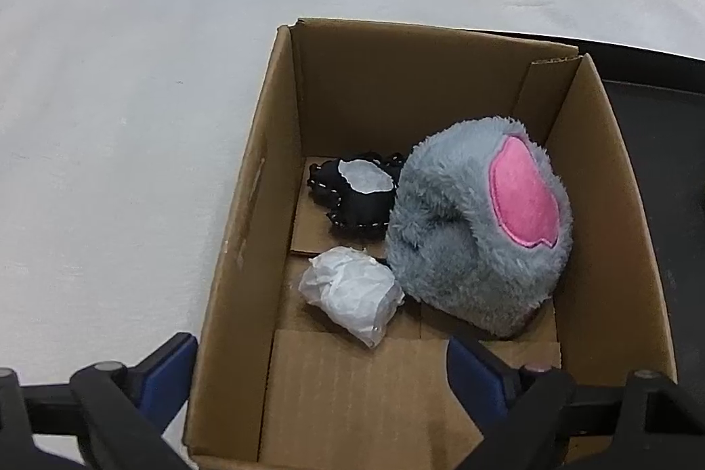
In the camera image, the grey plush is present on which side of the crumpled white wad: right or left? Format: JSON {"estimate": "right"}
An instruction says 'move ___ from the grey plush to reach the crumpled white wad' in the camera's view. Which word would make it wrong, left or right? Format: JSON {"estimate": "right"}
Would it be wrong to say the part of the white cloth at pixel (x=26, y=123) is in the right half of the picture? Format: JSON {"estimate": "yes"}
